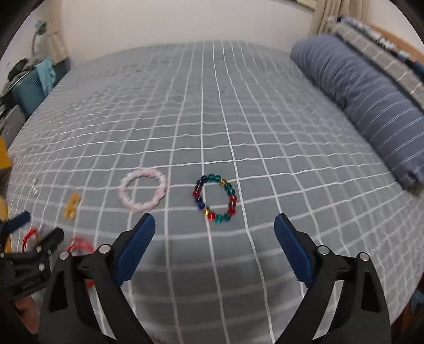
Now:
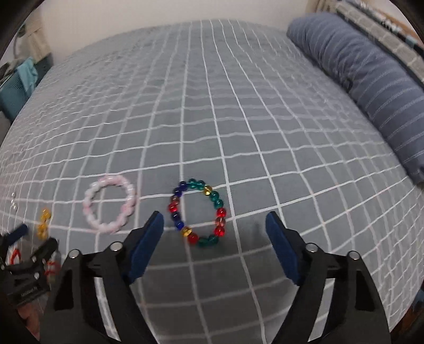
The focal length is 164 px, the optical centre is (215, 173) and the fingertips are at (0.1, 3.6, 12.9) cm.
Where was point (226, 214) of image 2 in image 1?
[237, 200]
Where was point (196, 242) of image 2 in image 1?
[214, 218]
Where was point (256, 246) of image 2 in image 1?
[259, 223]
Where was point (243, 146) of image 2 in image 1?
[249, 153]
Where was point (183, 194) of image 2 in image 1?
[204, 185]
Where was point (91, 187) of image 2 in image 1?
[127, 176]
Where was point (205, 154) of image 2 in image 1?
[220, 157]
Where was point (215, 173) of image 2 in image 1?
[229, 171]
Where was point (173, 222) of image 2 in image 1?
[196, 204]
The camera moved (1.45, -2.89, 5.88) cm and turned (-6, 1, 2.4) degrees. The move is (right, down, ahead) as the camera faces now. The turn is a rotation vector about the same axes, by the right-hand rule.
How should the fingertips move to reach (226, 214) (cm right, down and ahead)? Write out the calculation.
In image 1: (237, 200)
Lens distortion: small
With the camera's turn undone = (237, 200) rotated by (6, -1, -2.4) degrees = (235, 182)
Disparity in y = 182 − 214 = -32 px
Pixels from centre = 182 − 173 = 9 px
Depth = (focal length × move down − pixels from centre × move ahead) / disparity = (164 × (-2.89) − 9 × 5.88) / (-32) = (-473.96 − 52.92) / (-32) = -526.88 / (-32) = 16.5 cm
Right of the camera ≈ 1.1 cm
Down from the camera ≈ 4.3 cm
From the fingertips = (right, down, depth) − fingertips = (1.1, 4.3, 16.5) − (0.1, 3.6, 12.9) = (1.0, 0.7, 3.6) cm
Between the fingers? no
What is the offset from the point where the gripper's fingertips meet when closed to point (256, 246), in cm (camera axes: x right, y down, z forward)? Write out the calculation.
In image 1: (259, 223)
Lens distortion: too large to triangulate
Estimated depth ≈ 14.0 cm
Right of the camera ≈ 3.8 cm
Down from the camera ≈ 6.9 cm
From the fingertips = (right, down, depth) − fingertips = (3.8, 6.9, 14.0) − (0.1, 3.6, 12.9) = (3.7, 3.3, 1.1) cm
Between the fingers? no
